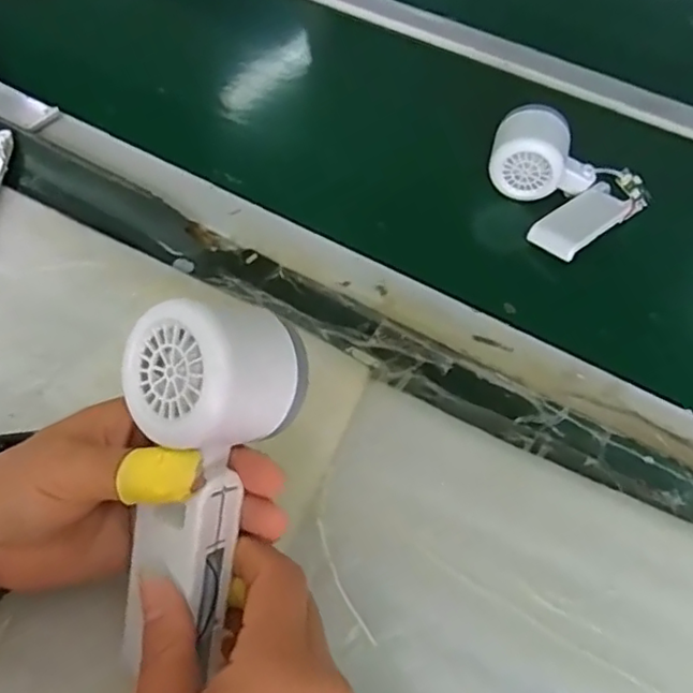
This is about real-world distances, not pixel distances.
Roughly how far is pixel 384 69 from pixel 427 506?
1.883 ft

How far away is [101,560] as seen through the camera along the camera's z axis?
0.289 m

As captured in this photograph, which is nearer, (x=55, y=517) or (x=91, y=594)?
(x=55, y=517)

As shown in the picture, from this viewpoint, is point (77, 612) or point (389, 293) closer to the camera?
point (77, 612)

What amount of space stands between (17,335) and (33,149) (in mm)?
169

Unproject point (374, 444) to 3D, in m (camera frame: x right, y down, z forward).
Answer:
(0.017, 0.058, 0.389)

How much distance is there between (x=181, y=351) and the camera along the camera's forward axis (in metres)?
0.246

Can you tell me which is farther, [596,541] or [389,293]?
[389,293]

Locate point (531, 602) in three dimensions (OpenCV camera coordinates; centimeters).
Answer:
(9.8, 13.6, 34.8)

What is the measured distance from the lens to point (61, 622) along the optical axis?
32.2 cm

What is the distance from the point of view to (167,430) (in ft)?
0.817

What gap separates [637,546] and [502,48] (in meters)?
0.509

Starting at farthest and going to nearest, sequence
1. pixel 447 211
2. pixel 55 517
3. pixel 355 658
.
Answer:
pixel 447 211
pixel 355 658
pixel 55 517

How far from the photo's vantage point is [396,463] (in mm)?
384

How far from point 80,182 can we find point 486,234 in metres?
0.325

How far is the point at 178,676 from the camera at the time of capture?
23.7cm

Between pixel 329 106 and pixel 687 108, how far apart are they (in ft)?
1.324

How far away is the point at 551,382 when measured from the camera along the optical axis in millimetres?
432

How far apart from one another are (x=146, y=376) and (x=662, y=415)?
0.324 metres

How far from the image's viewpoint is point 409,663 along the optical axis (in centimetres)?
32.6

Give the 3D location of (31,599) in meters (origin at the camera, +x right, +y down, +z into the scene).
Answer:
(-0.156, 0.125, 0.325)

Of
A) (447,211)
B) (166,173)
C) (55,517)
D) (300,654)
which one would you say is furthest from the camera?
(447,211)

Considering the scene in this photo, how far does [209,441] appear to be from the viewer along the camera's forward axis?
0.257 metres
